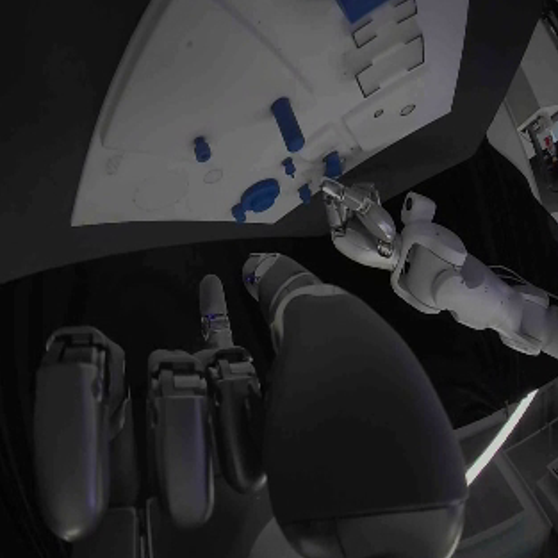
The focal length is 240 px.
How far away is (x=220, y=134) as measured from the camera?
0.708 ft

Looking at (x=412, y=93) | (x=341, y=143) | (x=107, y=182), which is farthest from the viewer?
(x=341, y=143)

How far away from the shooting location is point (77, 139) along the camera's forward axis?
15.3 centimetres

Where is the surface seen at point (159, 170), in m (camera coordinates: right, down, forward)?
(-0.126, -0.098, 0.234)

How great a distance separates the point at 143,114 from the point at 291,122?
0.124m

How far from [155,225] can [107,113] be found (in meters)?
0.204

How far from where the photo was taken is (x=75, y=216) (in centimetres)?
21.3

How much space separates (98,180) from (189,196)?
0.130m

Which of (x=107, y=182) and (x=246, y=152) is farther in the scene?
(x=246, y=152)

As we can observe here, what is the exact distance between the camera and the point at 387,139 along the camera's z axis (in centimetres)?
38.0

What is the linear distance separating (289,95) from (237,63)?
6.5 centimetres

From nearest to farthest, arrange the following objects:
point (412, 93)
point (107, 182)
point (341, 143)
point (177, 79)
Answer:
point (177, 79) < point (107, 182) < point (412, 93) < point (341, 143)

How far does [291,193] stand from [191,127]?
0.294m

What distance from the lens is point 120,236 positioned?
0.306 m

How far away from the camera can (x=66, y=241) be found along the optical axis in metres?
0.238

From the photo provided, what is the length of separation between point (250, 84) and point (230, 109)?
2.6 cm

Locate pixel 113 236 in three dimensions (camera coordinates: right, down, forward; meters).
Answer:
(-0.235, -0.057, 0.296)

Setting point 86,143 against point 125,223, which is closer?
point 86,143

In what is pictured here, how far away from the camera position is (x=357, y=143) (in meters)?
0.360

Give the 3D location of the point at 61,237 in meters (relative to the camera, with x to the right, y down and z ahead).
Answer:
(-0.268, -0.053, 0.226)

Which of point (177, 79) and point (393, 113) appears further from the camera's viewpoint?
point (393, 113)

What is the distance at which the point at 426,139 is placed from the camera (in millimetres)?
451

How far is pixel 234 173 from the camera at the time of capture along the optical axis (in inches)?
12.26
